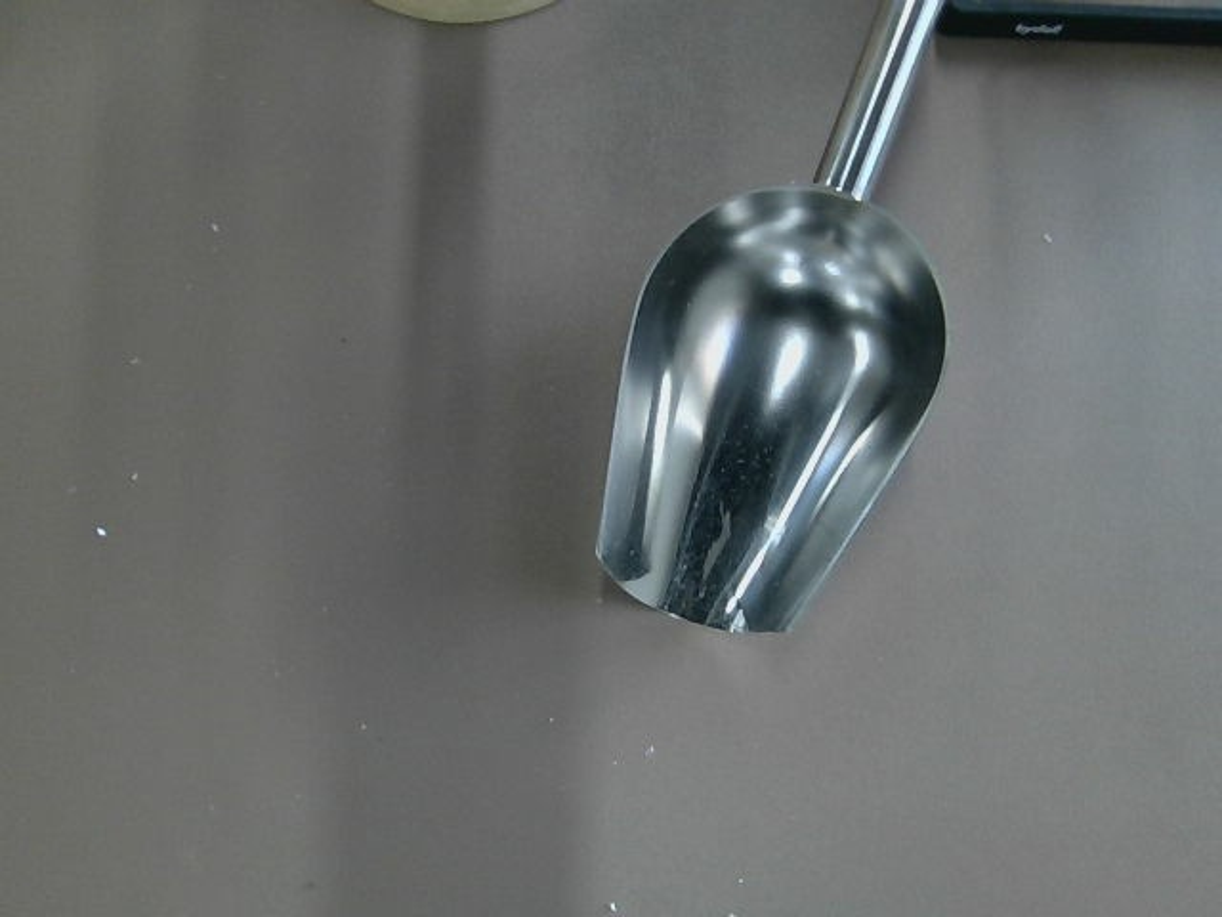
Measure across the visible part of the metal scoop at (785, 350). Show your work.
Physical size: about 18.6 cm
Endpoints: (721, 627), (845, 97)
Size in the image = sqrt((845 - 721)^2 + (627 - 97)^2) = 544 px
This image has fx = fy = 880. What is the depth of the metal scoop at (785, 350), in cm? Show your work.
Distance = focal length * physical size / size in the image = 880 * 18.6 / 544 = 30.1 cm
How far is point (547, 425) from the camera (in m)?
0.316
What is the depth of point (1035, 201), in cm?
31.2
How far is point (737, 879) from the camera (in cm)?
30.3
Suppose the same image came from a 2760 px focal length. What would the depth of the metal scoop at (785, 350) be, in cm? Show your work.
Distance = focal length * physical size / size in the image = 2760 * 18.6 / 544 = 94.4 cm
